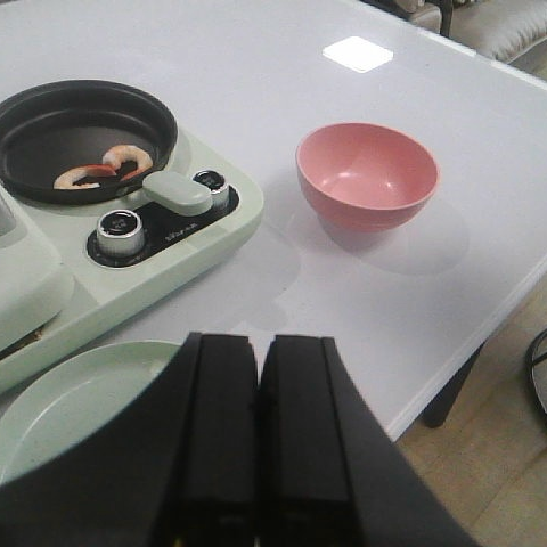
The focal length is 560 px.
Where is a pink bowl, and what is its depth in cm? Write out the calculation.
Location: (368, 177)
Endpoints: (299, 177), (438, 177)
Span in the image = 438 - 299 = 139 px
Physical span ≈ 13.2 cm
Depth = focal length × physical span / span in the image = 560 × 13.2 / 139 = 53.2 cm
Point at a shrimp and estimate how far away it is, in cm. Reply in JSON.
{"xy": [117, 154], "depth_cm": 49.2}
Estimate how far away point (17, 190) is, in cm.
44.4
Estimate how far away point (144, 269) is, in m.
0.41
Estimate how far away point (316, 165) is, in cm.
57.7
